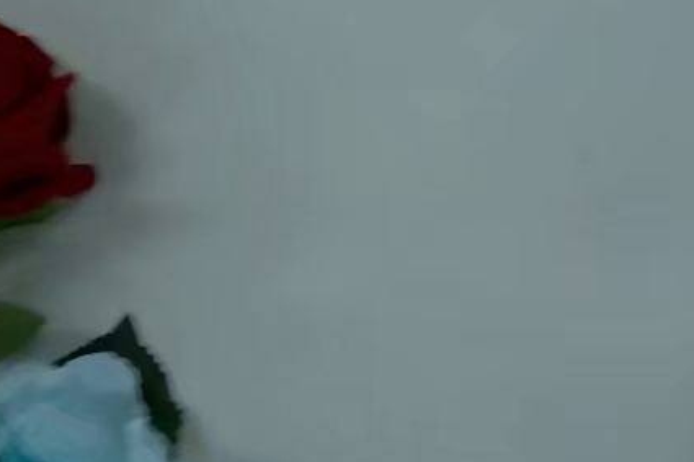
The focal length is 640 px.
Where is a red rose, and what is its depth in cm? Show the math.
Position in the image: (2, 119)
Opposite edges: (16, 33), (16, 216)
Span in pixels = 216 - 33 = 183 px
Actual span ≈ 5.8 cm
Depth = focal length * actual span / span in pixels = 640 * 5.8 / 183 = 20.3 cm
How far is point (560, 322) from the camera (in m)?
0.215
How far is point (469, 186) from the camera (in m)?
0.219
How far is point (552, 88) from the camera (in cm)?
21.4
